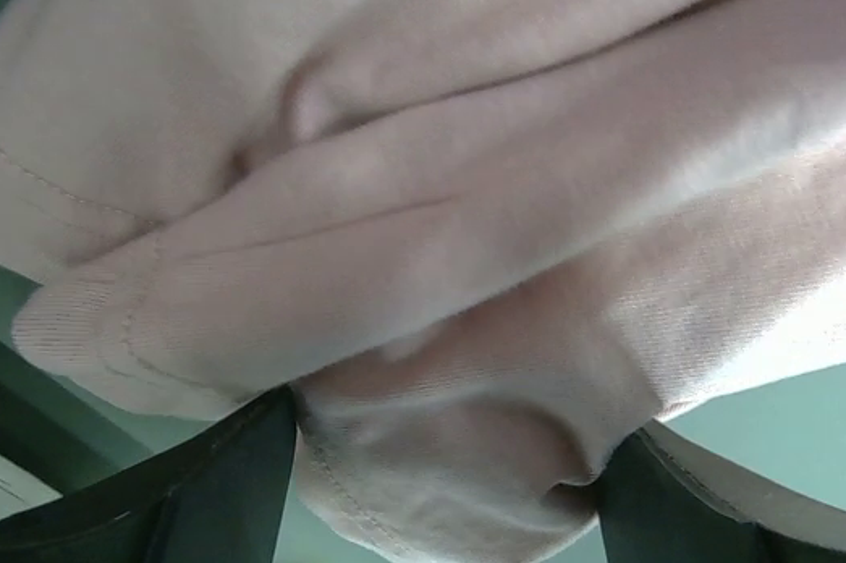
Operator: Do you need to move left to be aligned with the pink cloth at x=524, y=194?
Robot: No.
